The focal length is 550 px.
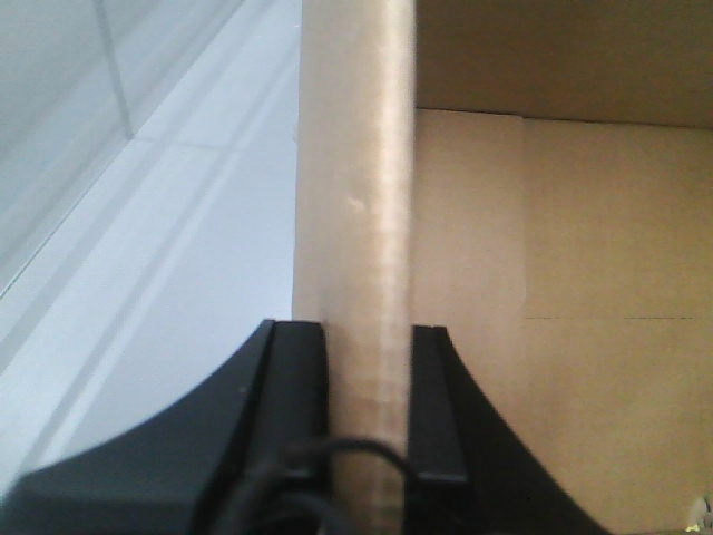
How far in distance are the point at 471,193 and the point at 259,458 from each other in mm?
294

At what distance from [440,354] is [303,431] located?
0.031m

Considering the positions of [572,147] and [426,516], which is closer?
[426,516]

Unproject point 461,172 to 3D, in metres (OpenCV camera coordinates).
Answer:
(0.074, -0.045, 0.347)

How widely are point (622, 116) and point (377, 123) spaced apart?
0.971ft

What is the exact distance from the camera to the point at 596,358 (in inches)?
13.18

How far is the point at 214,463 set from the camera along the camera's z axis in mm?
65

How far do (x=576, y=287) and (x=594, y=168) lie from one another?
81mm

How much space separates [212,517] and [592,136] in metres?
0.365

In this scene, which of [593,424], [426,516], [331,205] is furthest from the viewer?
[593,424]

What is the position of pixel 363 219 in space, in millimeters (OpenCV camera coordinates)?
(3, -4, 96)

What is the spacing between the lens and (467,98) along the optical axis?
326 mm

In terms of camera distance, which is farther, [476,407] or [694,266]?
[694,266]

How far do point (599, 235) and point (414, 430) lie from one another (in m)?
0.310

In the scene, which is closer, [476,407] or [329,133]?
[476,407]

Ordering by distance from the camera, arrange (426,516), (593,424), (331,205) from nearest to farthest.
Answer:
(426,516)
(331,205)
(593,424)

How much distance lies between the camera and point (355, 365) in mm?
90

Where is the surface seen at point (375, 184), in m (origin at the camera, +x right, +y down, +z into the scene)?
(0.006, -0.010, 0.097)

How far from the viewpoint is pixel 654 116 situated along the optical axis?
0.342 m

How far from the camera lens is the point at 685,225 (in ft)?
1.262

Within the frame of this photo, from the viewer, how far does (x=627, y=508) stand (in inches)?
13.33

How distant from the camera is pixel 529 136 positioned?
36.7 cm

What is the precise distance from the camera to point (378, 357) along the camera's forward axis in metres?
0.088
